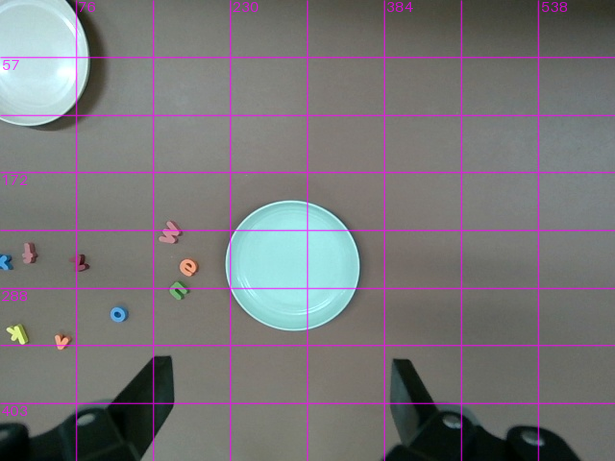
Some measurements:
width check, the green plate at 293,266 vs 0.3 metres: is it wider no
